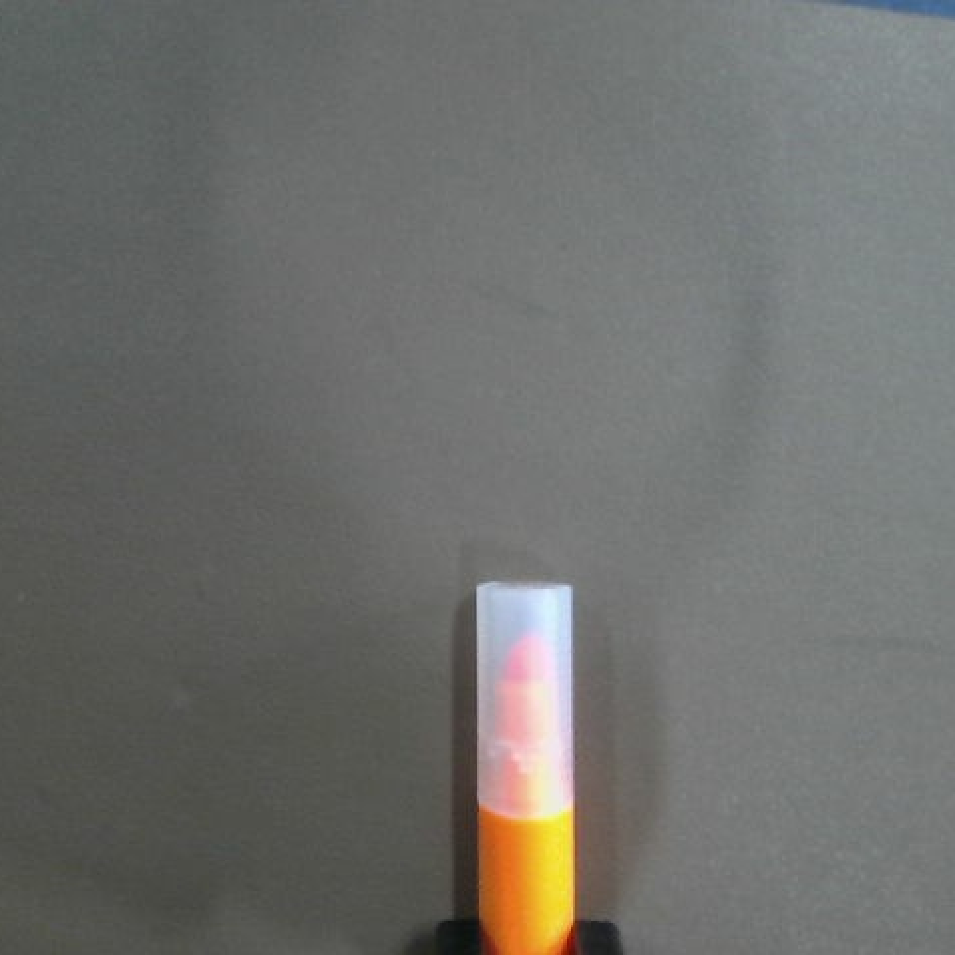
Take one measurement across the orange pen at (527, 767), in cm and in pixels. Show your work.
True span ≈ 1.5 cm
Endpoints: (478, 768), (571, 767)
Apparent span = √((571 - 478)² + (768 - 767)²) = 93 px
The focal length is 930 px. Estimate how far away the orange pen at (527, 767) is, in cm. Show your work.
Distance from the camera = focal length × true span / apparent span = 930 × 1.5 / 93 = 15.0 cm
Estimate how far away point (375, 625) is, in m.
0.16
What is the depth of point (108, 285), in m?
0.16
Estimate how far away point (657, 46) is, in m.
0.16
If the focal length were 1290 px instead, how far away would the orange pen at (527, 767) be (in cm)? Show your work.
Distance from the camera = focal length × true span / apparent span = 1290 × 1.5 / 93 = 20.8 cm
